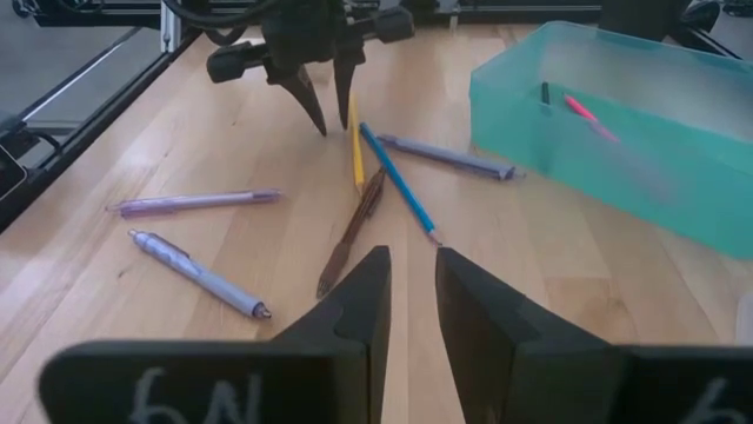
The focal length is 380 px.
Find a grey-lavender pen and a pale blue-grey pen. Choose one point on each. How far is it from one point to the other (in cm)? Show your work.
Grey-lavender pen: at (490, 169), depth ~ 33.8 cm
Pale blue-grey pen: at (160, 249), depth ~ 27.8 cm
Offset across the image ~ 26.6 cm
Depth offset = 33.8 - 27.8 = 6.0 cm
Distance = sqrt(offset across the image**2 + depth offset**2) = sqrt(26.6**2 + 6.0**2) = 27.3 cm
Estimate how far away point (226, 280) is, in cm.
25.8
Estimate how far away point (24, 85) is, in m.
2.285
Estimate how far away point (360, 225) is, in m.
0.303
